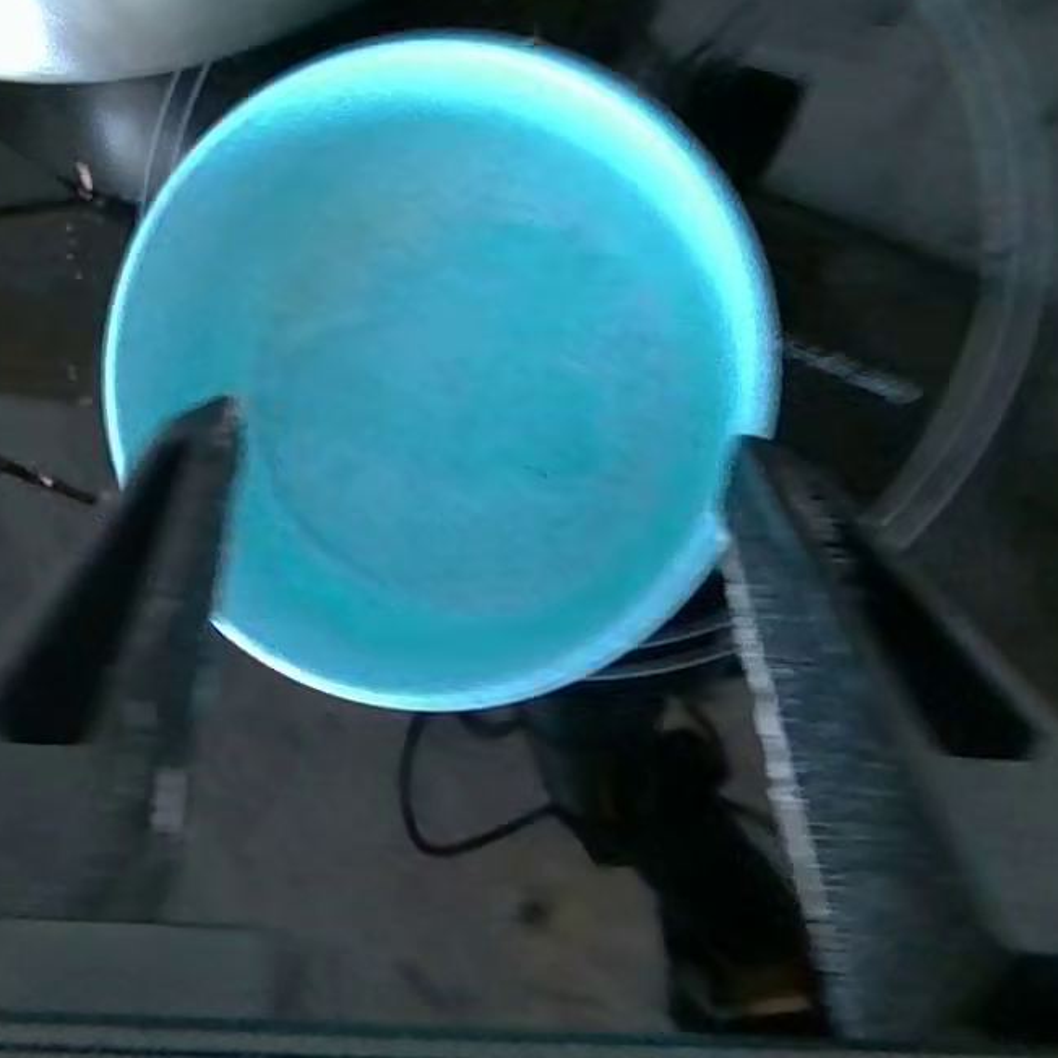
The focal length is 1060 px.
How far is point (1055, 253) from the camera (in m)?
0.205
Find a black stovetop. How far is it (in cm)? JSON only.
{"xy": [1037, 98], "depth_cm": 20.4}
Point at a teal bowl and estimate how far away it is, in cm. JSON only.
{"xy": [447, 268], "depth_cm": 20.4}
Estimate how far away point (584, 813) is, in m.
0.226
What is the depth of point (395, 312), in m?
0.206
